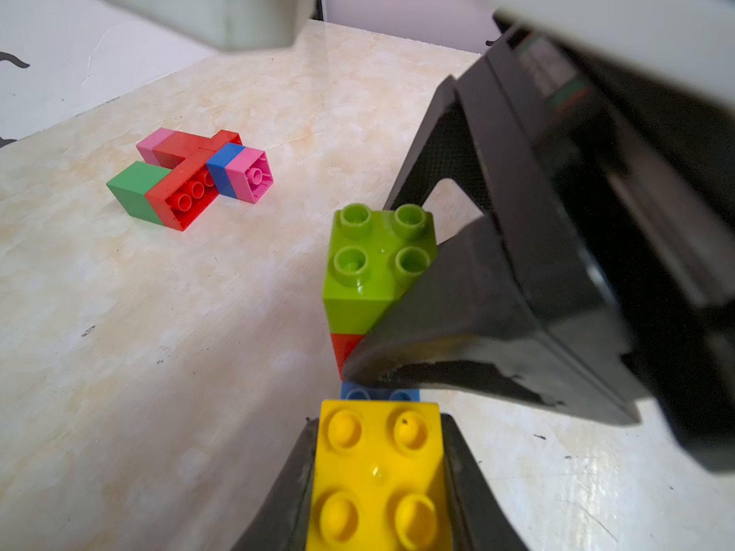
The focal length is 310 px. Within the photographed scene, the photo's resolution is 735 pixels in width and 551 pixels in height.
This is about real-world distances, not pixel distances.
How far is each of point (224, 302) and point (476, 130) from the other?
0.199 metres

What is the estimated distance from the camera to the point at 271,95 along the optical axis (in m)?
0.394

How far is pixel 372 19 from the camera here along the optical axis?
0.599m

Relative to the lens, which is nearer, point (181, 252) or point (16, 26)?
point (181, 252)

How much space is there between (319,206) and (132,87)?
0.395 metres

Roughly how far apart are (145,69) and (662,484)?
68.0cm

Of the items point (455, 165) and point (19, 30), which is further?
point (19, 30)

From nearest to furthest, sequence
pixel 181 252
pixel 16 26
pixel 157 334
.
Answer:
pixel 157 334 < pixel 181 252 < pixel 16 26

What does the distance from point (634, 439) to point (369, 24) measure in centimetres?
72.6

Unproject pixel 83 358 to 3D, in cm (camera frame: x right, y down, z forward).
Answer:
(-17.4, 4.7, 19.4)

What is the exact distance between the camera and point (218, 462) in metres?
0.161

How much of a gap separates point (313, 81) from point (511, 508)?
0.468 m

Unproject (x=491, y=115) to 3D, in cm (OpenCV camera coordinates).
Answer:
(2.6, -3.2, 6.4)

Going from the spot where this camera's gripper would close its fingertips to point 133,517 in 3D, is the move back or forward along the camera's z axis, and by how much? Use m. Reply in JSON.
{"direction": "forward", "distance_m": 0.052}

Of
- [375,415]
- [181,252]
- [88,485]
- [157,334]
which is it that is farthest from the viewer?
[181,252]

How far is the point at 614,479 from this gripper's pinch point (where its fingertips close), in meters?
0.143

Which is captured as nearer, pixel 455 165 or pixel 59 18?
pixel 455 165

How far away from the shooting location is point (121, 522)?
14.8 centimetres

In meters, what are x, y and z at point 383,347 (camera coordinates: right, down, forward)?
(0.004, 0.016, 0.077)

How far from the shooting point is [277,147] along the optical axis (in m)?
0.326

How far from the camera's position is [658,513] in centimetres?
14.7

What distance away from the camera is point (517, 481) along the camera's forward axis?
0.508 feet

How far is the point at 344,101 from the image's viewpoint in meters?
0.383

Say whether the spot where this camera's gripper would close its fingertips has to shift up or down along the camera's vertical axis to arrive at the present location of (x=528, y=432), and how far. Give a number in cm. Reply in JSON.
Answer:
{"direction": "down", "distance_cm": 3.2}

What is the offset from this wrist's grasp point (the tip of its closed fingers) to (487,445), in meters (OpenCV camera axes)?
(0.061, 0.036, 0.067)

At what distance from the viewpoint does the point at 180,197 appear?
0.244m

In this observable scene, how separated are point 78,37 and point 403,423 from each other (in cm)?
57.7
